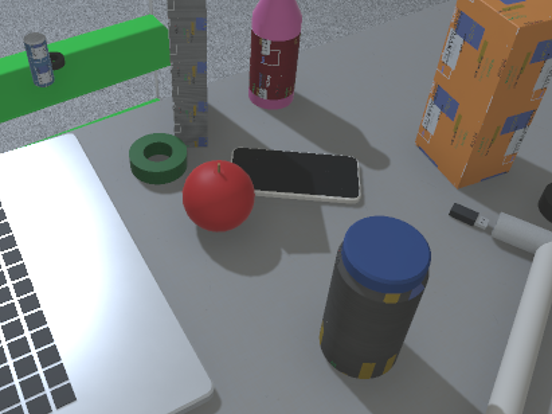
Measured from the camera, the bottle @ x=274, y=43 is 69.2 cm away.
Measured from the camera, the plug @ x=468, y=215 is 64.9 cm away.
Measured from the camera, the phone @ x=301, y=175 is 67.5 cm away.
